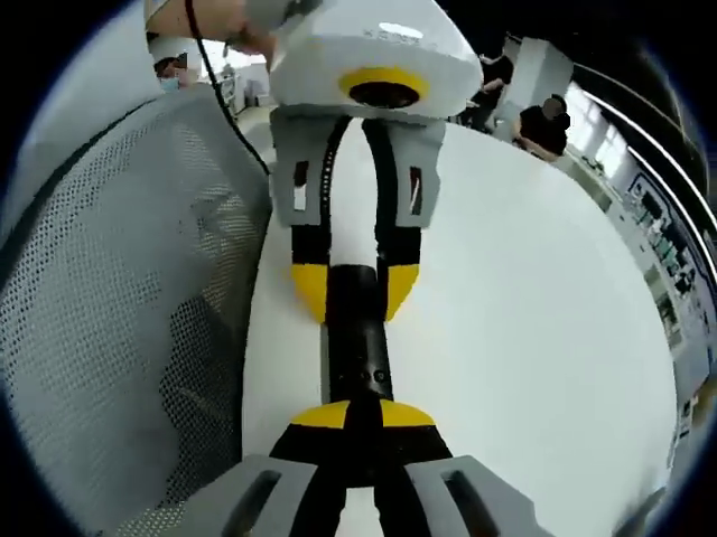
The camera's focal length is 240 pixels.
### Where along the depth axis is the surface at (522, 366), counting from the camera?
16.4cm from the camera.

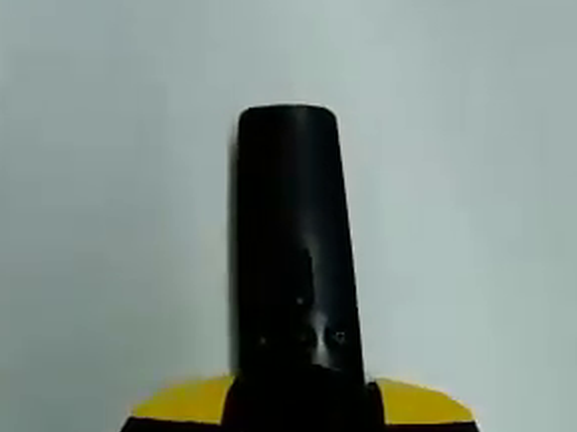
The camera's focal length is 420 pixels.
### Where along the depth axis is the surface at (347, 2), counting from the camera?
20.1cm from the camera.

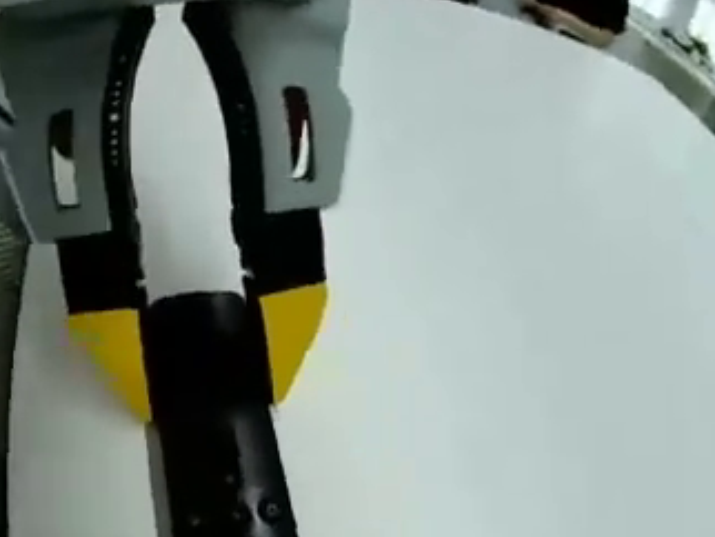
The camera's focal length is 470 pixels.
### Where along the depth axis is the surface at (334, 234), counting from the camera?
23.3cm from the camera.

